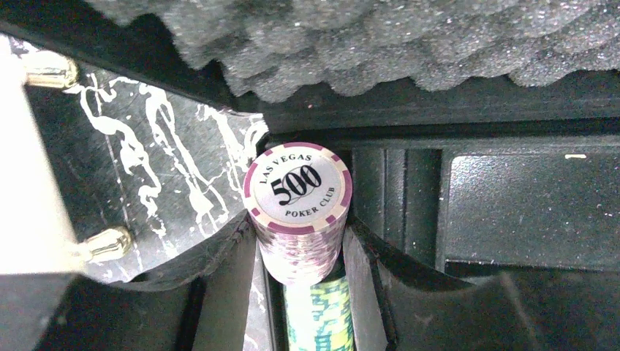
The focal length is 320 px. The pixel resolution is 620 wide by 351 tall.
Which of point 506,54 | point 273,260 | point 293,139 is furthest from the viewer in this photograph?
point 293,139

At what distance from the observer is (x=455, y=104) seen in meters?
0.131

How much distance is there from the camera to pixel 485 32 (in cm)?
9.0

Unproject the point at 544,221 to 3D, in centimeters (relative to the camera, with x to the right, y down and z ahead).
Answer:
(12.8, 2.3, 16.7)

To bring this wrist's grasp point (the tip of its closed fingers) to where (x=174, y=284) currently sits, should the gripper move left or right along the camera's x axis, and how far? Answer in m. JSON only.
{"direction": "left", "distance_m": 0.023}

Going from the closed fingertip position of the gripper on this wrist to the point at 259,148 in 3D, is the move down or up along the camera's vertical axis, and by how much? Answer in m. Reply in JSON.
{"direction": "up", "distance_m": 0.033}

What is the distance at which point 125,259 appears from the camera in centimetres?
25.3

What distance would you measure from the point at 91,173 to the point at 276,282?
0.166 meters

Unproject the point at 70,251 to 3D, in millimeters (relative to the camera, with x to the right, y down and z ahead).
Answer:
(-143, 45, 191)

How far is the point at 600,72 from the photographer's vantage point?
116 millimetres

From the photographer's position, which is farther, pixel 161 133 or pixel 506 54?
pixel 161 133

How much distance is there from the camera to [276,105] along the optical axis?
14.7 centimetres

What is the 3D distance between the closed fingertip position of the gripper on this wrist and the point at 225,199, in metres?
0.084

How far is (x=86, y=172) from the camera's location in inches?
9.37

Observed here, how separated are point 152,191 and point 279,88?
0.469 ft

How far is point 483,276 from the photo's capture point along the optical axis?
0.175 metres

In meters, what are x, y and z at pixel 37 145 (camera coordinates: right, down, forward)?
(-0.157, -0.020, 0.184)

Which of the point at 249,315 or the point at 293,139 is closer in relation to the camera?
the point at 293,139

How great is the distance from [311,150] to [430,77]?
5.5cm

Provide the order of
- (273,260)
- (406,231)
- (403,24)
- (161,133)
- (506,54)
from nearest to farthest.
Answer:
(403,24)
(506,54)
(273,260)
(406,231)
(161,133)

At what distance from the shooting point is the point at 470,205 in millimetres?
173

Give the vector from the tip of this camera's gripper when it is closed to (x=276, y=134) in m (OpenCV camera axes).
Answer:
(-0.012, -0.040, 0.010)

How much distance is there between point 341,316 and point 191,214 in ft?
0.409

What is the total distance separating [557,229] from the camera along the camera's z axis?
0.546ft

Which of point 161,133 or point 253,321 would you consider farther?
point 253,321

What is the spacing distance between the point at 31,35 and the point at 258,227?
0.264ft

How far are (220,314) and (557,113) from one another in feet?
0.484
